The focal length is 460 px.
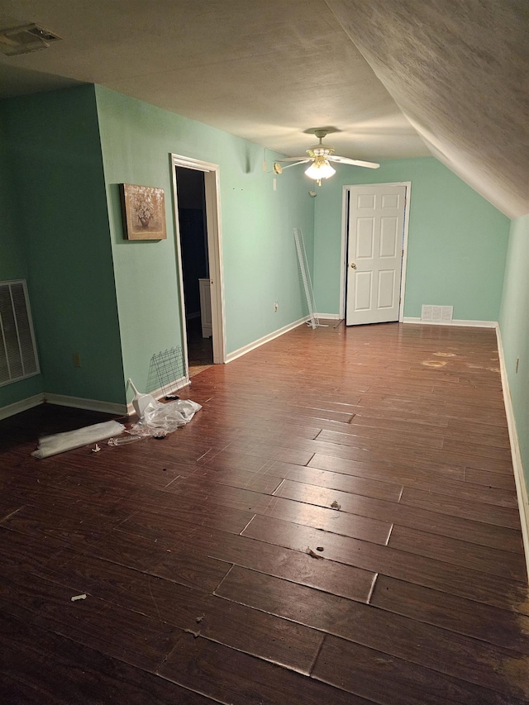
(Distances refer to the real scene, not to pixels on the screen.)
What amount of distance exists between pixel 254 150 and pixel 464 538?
4.51 meters

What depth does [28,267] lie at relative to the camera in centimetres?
372

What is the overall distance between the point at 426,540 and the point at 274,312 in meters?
4.33

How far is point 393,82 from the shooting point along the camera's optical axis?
2594 millimetres

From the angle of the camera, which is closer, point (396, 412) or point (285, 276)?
point (396, 412)

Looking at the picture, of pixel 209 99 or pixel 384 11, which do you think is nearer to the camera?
pixel 384 11

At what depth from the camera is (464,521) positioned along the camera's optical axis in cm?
223

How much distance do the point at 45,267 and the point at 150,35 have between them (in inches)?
78.9

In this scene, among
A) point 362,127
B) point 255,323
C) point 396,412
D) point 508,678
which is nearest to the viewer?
point 508,678

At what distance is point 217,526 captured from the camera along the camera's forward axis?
2.24m

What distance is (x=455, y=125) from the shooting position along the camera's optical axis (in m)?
2.28

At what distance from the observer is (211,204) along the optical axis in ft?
15.0

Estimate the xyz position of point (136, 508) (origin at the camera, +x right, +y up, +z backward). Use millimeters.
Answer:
(-663, -811, -2396)

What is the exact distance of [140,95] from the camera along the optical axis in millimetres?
3338

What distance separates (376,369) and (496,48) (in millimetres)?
3851

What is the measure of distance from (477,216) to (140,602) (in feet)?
20.9

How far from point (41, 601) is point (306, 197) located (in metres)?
6.23

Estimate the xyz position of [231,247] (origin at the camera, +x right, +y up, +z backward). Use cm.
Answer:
(-35, 112, -491)

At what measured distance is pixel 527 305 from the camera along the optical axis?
9.98 ft

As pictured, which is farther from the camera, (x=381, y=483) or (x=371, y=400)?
(x=371, y=400)

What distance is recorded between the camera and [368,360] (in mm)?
5066

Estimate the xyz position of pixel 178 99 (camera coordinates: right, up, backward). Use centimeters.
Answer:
(-64, 189, -345)

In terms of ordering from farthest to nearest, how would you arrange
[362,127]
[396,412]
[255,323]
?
1. [255,323]
2. [362,127]
3. [396,412]
